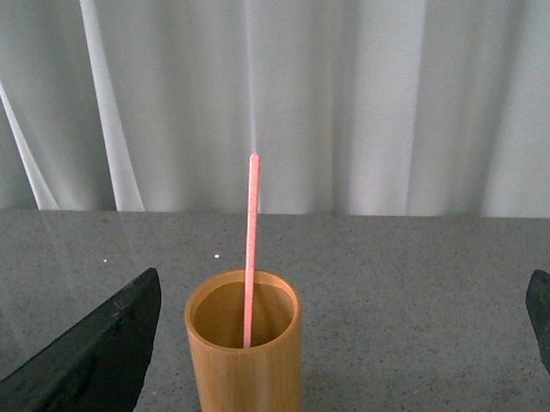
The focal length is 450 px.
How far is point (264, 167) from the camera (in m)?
0.606
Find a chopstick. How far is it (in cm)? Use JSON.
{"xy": [251, 244], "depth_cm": 33.7}
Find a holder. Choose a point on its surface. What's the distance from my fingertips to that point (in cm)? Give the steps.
Where the fingertips would meet: at (333, 281), depth ~ 10.0 cm
Holder: at (244, 356), depth ~ 28.1 cm
Ahead = object depth - fingertip depth = 28.1 - 10.0 = 18.1 cm
Right of the fingertips ~ -4.2 cm
Down from the fingertips ~ 8.8 cm
Total distance = sqrt(ahead**2 + right**2 + down**2) = sqrt(18.1**2 + (-4.2)**2 + 8.8**2) = 20.6 cm
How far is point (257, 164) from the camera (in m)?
0.339
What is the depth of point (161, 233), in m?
0.606
